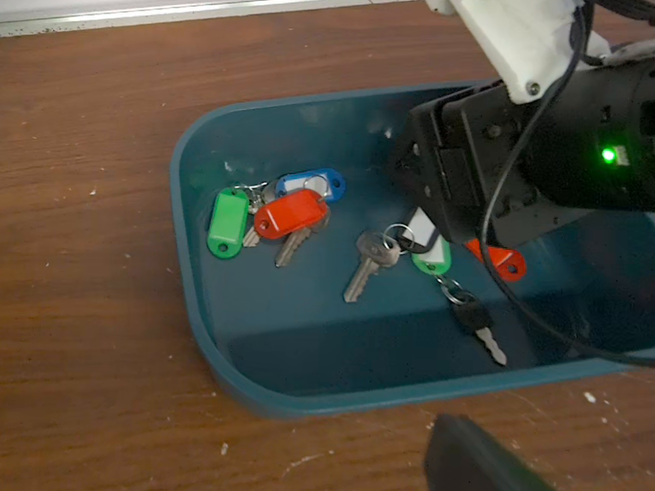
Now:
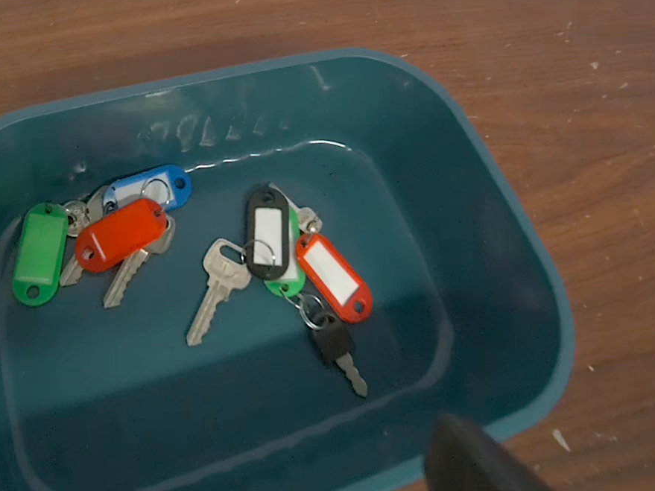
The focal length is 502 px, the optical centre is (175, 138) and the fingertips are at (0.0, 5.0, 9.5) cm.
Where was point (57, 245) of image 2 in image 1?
[240, 217]
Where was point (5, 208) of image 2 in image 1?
[202, 189]
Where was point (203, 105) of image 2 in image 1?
[358, 117]
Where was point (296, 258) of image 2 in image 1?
[443, 240]
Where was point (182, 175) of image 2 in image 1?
[338, 177]
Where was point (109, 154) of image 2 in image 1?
[282, 154]
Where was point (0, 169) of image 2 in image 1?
[209, 152]
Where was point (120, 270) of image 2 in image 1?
[288, 240]
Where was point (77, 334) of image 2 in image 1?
[256, 283]
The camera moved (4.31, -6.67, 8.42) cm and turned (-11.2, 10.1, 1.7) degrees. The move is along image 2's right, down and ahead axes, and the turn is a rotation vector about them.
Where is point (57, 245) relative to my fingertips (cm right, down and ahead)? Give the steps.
Same point in image 1: (240, 217)
Lens distortion: small
Without the rotation = (240, 217) rotated by (11.2, -10.1, -1.7) degrees = (151, 117)
Parallax in y = 117 - 245 = -128 px
Pixels from centre = 117 - 138 = -21 px
Depth = (focal length * move down - pixels from centre * move ahead) / parallax = (502 * (-6.67) - (-21) * 8.42) / (-128) = (-3348.34 - (-176.82)) / (-128) = -3171.52 / (-128) = 24.8 cm
Right of the camera ~ -5.9 cm
Down from the camera ~ 4.9 cm
From the fingertips = (right, down, depth) - fingertips = (-5.9, 4.9, 24.8) - (0.0, 5.0, 9.5) = (-5.9, -0.1, 15.3) cm
Between the fingers? no
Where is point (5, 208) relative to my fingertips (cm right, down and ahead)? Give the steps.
Same point in image 1: (202, 189)
Lens distortion: small
Without the rotation = (202, 189) rotated by (11.2, -10.1, -1.7) degrees = (113, 91)
Parallax in y = 91 - 208 = -117 px
Pixels from centre = 91 - 138 = -47 px
Depth = (focal length * move down - pixels from centre * move ahead) / parallax = (502 * (-6.67) - (-47) * 8.42) / (-117) = (-3348.34 - (-395.74)) / (-117) = -2952.6 / (-117) = 25.2 cm
Right of the camera ~ -8.5 cm
Down from the camera ~ 3.3 cm
From the fingertips = (right, down, depth) - fingertips = (-8.5, 3.3, 25.2) - (0.0, 5.0, 9.5) = (-8.5, -1.7, 15.7) cm
Between the fingers? no
